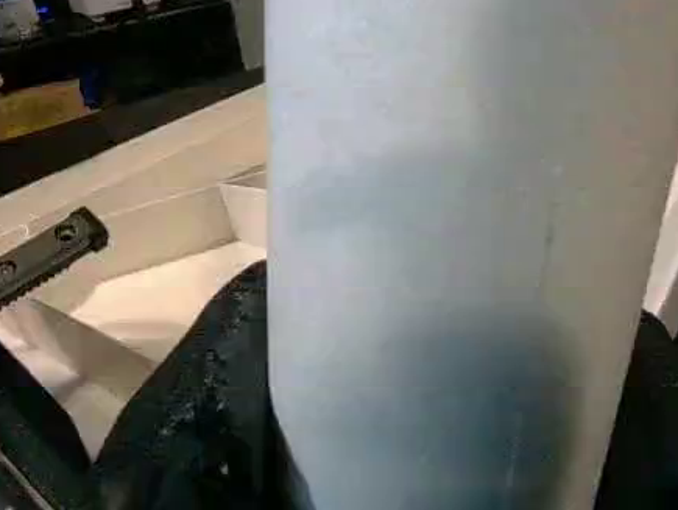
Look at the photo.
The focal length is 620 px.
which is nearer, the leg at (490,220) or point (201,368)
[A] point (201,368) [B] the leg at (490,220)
B
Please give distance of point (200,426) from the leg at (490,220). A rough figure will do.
0.04 meters
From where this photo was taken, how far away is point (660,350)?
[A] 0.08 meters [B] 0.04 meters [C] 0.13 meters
A
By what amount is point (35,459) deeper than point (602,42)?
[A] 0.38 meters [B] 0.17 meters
B
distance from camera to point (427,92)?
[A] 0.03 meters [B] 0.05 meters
B
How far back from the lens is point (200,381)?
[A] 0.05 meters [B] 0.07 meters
B
